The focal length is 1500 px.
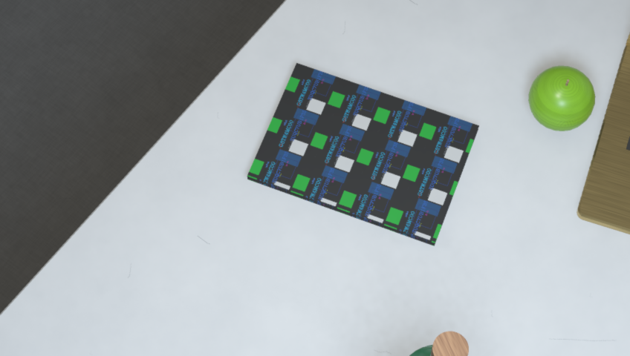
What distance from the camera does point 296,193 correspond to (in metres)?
1.599

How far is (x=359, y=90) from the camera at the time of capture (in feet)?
5.402

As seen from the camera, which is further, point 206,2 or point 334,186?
point 206,2

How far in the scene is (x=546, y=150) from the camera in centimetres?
163.0

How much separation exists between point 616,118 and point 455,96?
17.7 cm

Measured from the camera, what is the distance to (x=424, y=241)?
5.198 ft

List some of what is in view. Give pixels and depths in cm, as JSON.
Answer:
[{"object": "book", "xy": [364, 153], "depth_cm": 161.7}]

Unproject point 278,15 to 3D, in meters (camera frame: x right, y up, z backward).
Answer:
(-0.041, 0.184, -1.694)

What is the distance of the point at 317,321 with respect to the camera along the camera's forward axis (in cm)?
155.3

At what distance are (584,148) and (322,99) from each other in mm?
290

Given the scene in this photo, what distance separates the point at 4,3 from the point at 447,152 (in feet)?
3.465

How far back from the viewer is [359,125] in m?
1.630

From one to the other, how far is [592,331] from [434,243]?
186 mm

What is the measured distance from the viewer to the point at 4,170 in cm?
230.0

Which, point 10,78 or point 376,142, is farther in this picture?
point 10,78

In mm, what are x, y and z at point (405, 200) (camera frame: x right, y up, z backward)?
(96, -24, -1596)

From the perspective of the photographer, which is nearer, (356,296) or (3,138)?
(356,296)

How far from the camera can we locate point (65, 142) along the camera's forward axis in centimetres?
231.9
